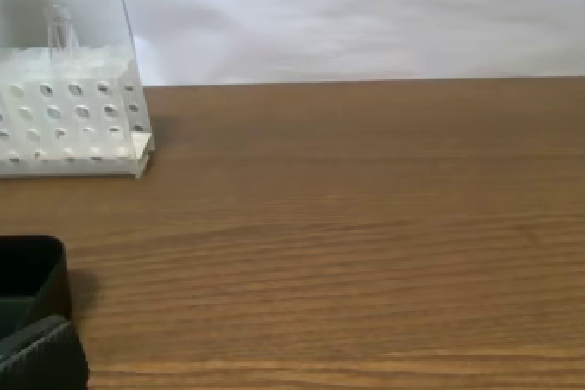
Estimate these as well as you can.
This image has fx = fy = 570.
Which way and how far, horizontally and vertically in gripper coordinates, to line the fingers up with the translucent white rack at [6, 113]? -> You'd move 28.1 cm left and 9.0 cm down.
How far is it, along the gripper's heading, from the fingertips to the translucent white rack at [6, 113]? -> I'd say 33.6 cm.
